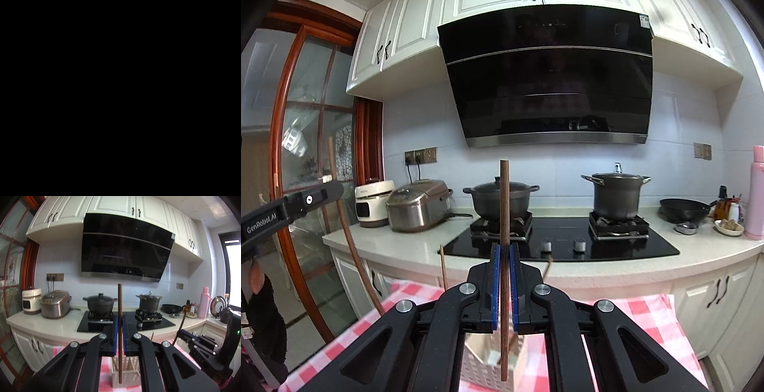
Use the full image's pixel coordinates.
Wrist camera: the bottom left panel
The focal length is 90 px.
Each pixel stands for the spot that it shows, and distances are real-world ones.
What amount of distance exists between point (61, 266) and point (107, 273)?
1.855ft

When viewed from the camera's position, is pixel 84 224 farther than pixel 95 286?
No

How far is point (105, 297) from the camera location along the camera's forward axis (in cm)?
75.1

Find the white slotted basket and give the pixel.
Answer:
[128,379]

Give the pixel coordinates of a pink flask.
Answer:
(204, 302)

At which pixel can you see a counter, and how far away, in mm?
(49, 324), 529 mm

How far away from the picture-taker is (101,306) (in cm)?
69.5

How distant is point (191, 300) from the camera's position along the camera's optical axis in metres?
1.231

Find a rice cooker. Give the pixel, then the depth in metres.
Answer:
[55, 303], 0.606 metres

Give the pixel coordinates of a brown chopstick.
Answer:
[119, 304]

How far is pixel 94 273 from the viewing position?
0.896m

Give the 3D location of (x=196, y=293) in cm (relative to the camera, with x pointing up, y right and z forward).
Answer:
(3.4, 123.6, 114.6)

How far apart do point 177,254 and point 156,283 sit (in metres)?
0.590

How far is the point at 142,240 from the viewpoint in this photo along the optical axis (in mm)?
753

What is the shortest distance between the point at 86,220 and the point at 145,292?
1.047 meters

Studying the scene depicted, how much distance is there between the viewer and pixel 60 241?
842mm

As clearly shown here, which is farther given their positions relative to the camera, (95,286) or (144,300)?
(95,286)

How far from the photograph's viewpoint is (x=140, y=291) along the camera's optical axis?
1.147 m

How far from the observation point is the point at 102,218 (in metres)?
0.576

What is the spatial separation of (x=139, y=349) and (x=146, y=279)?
1032 millimetres

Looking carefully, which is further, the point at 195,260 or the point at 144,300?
the point at 195,260

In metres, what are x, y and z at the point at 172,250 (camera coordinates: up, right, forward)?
(0.605, 0.713, 1.023)
